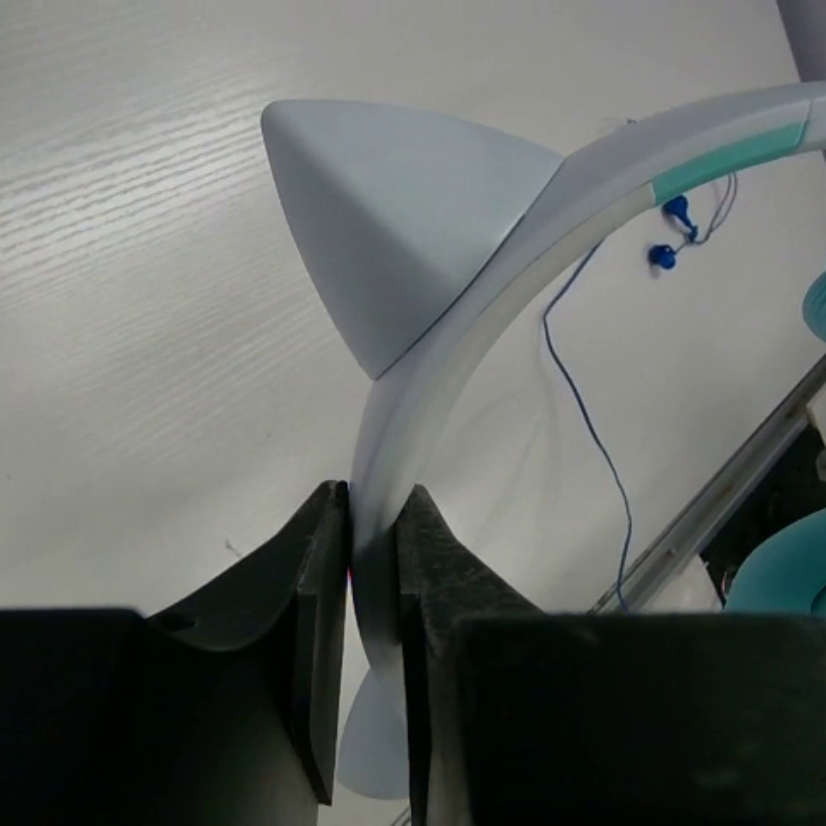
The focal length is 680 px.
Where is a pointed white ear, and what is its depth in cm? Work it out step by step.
Pixel: (400, 198)
Edge pixels: (275, 103), (475, 274)
Apparent span = √((475 − 275)² + (274 − 103)²) = 263 px
Physical span ≈ 4.3 cm
Distance = focal length × physical span / apparent span = 680 × 4.3 / 263 = 11.1 cm
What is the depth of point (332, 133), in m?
0.11
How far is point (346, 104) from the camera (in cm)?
10.9
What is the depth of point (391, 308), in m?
0.11
